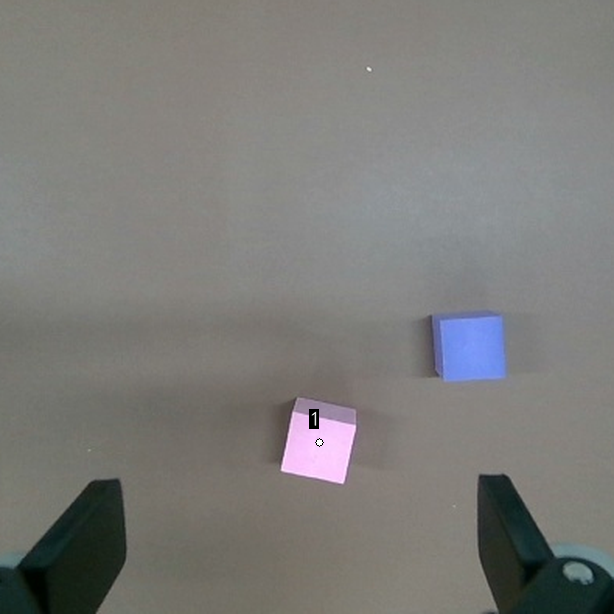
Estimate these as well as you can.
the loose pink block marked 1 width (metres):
0.065
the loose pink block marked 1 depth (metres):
0.582
